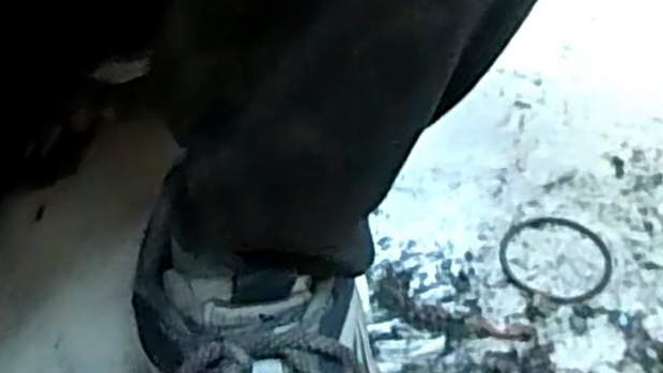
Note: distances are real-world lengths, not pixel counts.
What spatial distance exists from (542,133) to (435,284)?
136 millimetres

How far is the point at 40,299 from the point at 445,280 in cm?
21.7

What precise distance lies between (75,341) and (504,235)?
236mm

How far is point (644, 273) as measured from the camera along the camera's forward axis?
451 mm

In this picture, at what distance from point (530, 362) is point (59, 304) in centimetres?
24.4

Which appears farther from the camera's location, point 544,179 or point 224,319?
point 544,179

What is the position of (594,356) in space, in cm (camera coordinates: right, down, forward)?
(12.7, 8.3, 41.6)

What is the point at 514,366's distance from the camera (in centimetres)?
41.1

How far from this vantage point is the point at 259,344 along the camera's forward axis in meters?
0.307

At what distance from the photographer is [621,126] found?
0.525 meters

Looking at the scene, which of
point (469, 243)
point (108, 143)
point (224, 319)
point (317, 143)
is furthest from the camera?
point (108, 143)

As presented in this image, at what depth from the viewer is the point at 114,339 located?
419 mm

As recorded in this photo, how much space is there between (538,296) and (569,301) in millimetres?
16

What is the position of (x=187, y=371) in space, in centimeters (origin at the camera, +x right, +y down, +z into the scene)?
(-5.3, 6.9, 30.8)

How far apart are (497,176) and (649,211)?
8.4 cm

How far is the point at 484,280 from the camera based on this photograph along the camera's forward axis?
0.447 m

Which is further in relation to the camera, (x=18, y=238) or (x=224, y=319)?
(x=18, y=238)

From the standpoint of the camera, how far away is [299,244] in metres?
0.257

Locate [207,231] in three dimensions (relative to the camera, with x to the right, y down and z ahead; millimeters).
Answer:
(-40, 15, 272)

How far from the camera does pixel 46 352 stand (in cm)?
41.8

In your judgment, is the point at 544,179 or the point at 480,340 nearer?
the point at 480,340

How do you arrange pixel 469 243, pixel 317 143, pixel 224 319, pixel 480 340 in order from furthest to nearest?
1. pixel 469 243
2. pixel 480 340
3. pixel 224 319
4. pixel 317 143

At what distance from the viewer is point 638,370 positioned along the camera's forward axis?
411 mm
